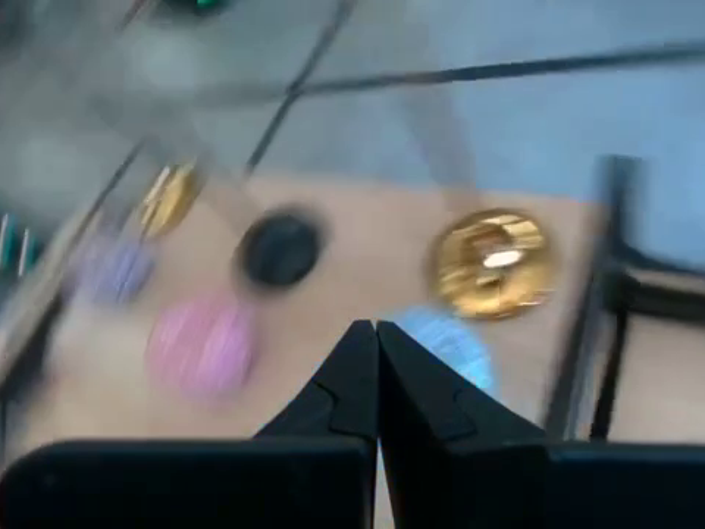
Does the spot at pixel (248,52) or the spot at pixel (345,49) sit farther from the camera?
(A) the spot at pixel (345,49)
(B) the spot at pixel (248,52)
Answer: B
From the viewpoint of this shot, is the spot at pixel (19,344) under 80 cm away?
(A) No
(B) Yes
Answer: B
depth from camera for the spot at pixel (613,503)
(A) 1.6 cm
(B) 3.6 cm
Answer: B
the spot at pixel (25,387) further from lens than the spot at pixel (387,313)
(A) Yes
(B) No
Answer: A
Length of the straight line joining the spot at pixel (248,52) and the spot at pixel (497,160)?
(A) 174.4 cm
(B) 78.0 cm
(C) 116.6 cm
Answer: A
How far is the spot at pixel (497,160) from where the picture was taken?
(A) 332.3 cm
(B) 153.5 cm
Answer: B
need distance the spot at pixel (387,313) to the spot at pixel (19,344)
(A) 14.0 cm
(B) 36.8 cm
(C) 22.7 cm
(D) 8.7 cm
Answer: B
